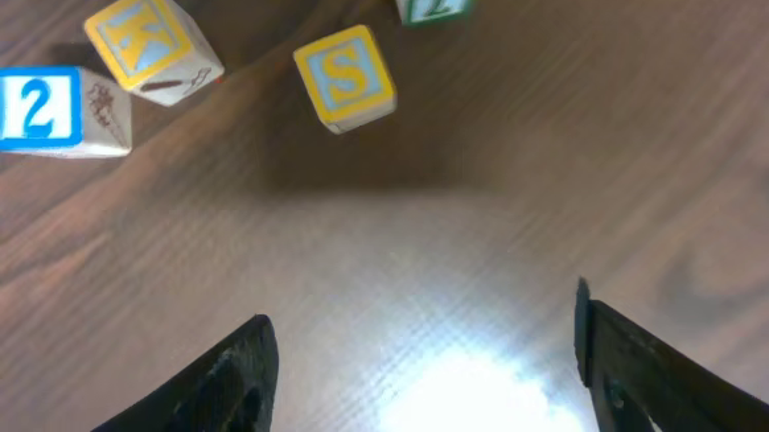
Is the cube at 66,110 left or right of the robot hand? Left.
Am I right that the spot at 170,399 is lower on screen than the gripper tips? Yes.
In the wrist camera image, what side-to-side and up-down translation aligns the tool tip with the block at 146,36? Left: 3.9 in, then up: 2.3 in.
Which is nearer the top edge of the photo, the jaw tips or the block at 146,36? The block at 146,36.
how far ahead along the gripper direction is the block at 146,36 3.6 in.
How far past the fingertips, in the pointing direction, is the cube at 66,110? 3.1 in.
